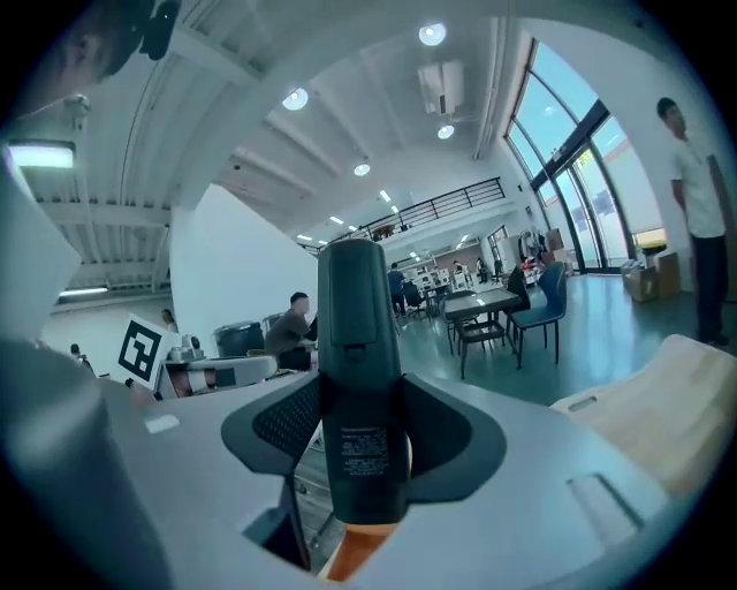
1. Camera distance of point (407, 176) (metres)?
Its depth is about 5.56 m.
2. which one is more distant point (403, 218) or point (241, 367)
The farther one is point (403, 218).
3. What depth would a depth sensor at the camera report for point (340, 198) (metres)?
Somewhere near 6.62 m.
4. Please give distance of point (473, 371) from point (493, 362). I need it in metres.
Best guess: 0.23 m.
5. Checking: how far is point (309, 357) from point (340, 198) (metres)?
roughly 6.72 m
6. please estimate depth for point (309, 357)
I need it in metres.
The depth is 1.59 m.
